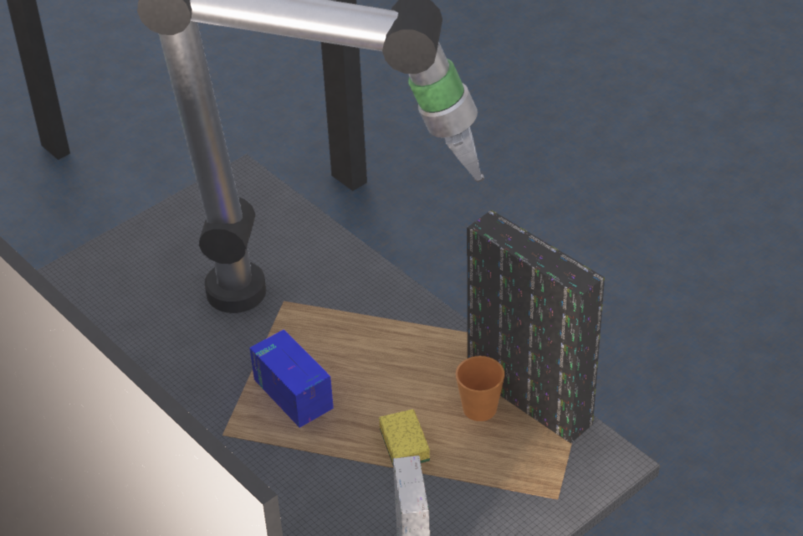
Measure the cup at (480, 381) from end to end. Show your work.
Actual span ≈ 9.9 cm
Opposite edges: (480, 356), (480, 420)
Span in pixels = 420 − 356 = 64 px
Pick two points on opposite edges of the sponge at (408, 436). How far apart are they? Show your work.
Actual span ≈ 6.1 cm
Opposite edges: (385, 445), (422, 432)
Span in pixels = √((422 − 385)² + (445 − 432)²) = 39 px
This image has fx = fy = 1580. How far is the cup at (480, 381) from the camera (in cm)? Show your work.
Depth = focal length × actual span ÷ span in pixels = 1580 × 9.9 ÷ 64 = 244.4 cm
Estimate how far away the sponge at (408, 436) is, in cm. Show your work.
Depth = focal length × actual span ÷ span in pixels = 1580 × 6.1 ÷ 39 = 247.1 cm
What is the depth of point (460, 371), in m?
2.432
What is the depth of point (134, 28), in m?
4.735
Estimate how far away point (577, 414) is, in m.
2.377
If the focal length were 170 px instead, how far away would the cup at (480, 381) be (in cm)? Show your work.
Depth = focal length × actual span ÷ span in pixels = 170 × 9.9 ÷ 64 = 26.3 cm
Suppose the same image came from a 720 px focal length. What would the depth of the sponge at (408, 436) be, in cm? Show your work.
Depth = focal length × actual span ÷ span in pixels = 720 × 6.1 ÷ 39 = 112.6 cm
